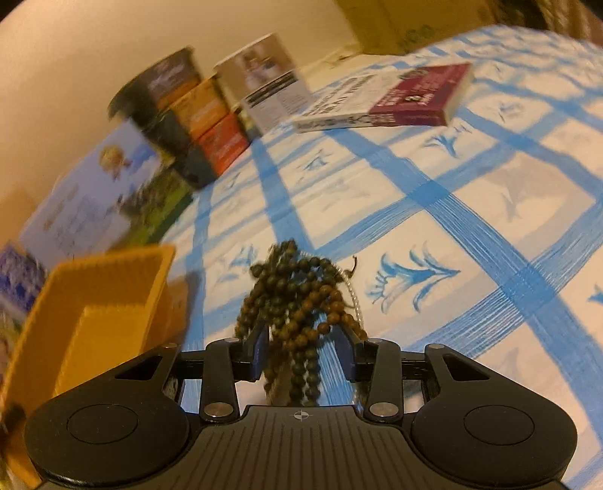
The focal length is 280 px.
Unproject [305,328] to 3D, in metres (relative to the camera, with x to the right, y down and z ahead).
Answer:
(0.003, 0.043, 0.177)

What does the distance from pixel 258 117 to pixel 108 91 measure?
2.844ft

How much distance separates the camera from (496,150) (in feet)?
0.62

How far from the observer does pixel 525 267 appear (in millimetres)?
124

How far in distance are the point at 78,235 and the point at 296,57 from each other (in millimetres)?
1027

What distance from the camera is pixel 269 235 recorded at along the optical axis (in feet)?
0.90

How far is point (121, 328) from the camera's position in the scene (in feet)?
0.89

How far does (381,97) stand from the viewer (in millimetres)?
330

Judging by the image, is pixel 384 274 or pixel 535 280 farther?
pixel 384 274

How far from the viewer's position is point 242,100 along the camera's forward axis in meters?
0.47

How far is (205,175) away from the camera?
48.5 centimetres

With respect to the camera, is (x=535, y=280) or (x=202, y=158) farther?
(x=202, y=158)

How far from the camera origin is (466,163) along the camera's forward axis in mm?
199

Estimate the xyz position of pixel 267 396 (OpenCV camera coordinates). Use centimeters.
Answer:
(-2.1, 8.4, 16.0)

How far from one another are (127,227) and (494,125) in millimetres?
514

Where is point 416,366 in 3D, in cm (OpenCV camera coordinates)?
(3.8, 3.5, 8.2)

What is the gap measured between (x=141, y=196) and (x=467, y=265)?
1.508ft

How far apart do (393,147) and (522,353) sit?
0.24 metres

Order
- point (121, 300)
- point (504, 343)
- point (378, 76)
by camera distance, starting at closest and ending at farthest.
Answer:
point (504, 343), point (121, 300), point (378, 76)

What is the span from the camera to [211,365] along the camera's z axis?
76 millimetres

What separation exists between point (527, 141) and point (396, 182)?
0.14 m

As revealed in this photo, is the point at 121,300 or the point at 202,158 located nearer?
the point at 121,300

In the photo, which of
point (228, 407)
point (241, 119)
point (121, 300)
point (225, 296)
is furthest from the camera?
point (241, 119)
